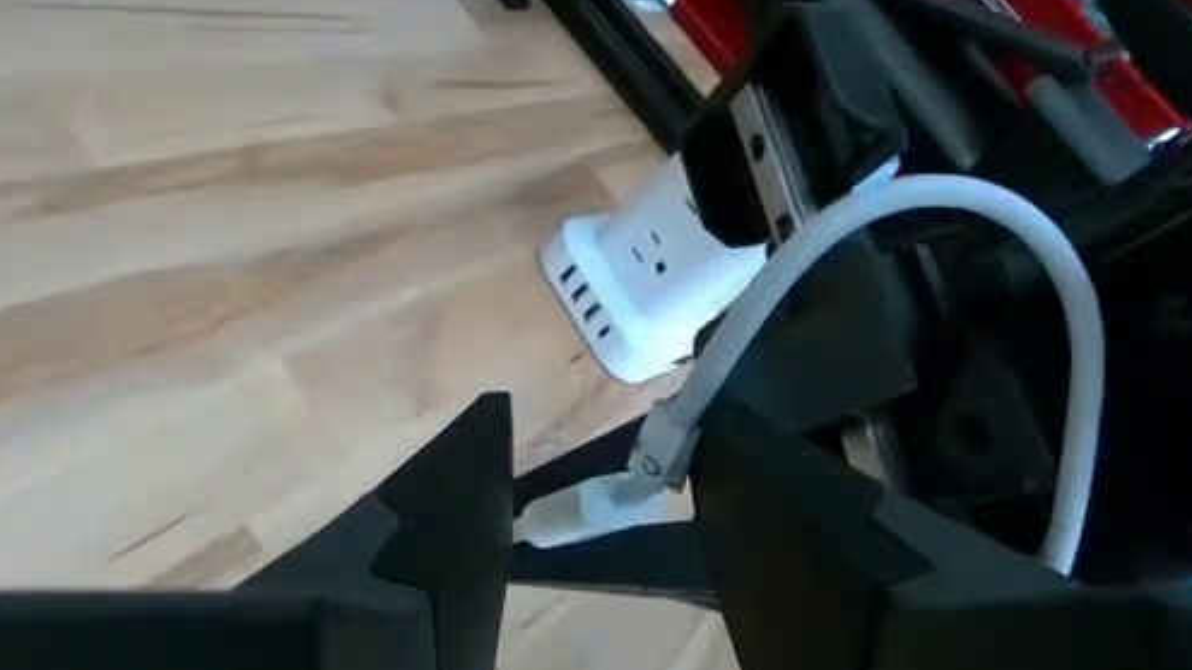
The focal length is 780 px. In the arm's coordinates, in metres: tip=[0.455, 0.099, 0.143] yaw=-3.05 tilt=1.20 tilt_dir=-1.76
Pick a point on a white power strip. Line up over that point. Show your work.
White power strip: at (641, 271)
Spot straight below the gripper: (609, 427)
Error right in the image ≈ 0.128 m
Error up in the image ≈ 0.195 m
Image right, in the arm's axes = (cos(yaw), sin(yaw)) = (cos(-3.05), sin(-3.05)) = (-0.996, -0.091)
Image up, in the arm's axes = (-sin(yaw), cos(yaw)) = (0.091, -0.996)
Move = error right × image right + error up × image up = 0.128 × (-0.996, -0.091) + 0.195 × (0.091, -0.996) = (-0.110, -0.206) m
Goal = tip + move = (0.455, 0.099) + (-0.110, -0.206) = (0.345, -0.107) m
Distance to move = √((-0.110)² + (-0.206)²) = 0.234 m
Already lined up (within 0.02 m)? 0.234 ≥ 0.02, so no
